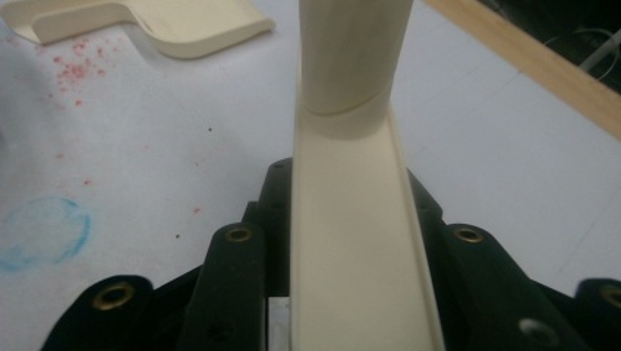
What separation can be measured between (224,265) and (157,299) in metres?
0.016

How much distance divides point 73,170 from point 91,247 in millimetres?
56

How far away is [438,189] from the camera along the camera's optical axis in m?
0.229

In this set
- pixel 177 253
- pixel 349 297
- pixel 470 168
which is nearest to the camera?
pixel 349 297

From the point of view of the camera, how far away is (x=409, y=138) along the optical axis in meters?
0.249

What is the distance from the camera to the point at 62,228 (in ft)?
0.607

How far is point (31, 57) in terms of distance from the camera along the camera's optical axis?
244 mm

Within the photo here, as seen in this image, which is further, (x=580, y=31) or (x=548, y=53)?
(x=580, y=31)

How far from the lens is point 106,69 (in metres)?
0.247

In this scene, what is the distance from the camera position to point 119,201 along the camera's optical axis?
19.7 centimetres

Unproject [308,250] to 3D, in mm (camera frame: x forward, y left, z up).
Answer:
(73, 0, -17)

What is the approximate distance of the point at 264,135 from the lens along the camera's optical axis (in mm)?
234

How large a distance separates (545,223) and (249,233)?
0.238m

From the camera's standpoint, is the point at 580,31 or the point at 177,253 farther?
the point at 580,31

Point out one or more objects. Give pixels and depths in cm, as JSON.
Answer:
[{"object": "brush handle", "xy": [352, 190], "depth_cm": 8.4}, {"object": "dustpan", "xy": [169, 25], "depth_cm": 27.8}]

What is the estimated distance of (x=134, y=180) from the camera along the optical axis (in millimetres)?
205

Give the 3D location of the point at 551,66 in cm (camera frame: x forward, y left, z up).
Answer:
(34.5, -26.4, 11.9)

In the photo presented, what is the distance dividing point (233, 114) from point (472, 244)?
204 mm
